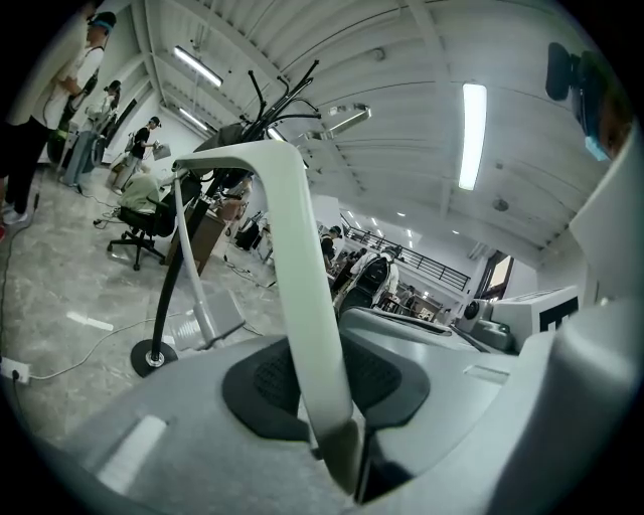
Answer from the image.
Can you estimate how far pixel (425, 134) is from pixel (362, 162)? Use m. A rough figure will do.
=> I'd say 1.3 m.
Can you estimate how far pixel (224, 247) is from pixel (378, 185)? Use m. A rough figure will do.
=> I'd say 3.5 m.
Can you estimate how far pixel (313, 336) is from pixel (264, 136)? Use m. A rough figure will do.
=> I'd say 0.8 m.
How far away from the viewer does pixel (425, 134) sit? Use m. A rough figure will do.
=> The depth is 1.3 m.
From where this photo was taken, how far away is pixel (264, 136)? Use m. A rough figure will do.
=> Depth: 0.5 m.
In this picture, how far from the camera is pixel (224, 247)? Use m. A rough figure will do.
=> Estimated at 2.9 m.
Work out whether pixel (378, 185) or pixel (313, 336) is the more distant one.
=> Pixel (378, 185), it's more distant.
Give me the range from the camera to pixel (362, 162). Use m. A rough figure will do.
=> Somewhere near 2.5 m.
